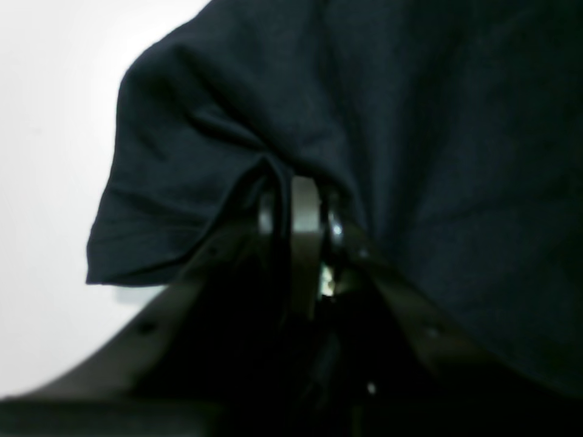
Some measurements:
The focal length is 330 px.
How far from the camera would you say pixel (579,144) is, in centimetres?
=> 13.2 centimeters.
Next, the distance between pixel (441,187) and pixel (579,144). I need it in centimetres.
=> 6.4 centimeters.
Roughly how far is pixel (15,212) from pixel (548,27) in the actual scene, in centimetres?
=> 22.4 centimeters.
Can you tell how far pixel (82,73) is from the camera, in centimetres?
=> 12.9 centimeters.
How far apart, point to point, are pixel (362,62) and pixel (549,101), in centimetres?
=> 8.2 centimeters.
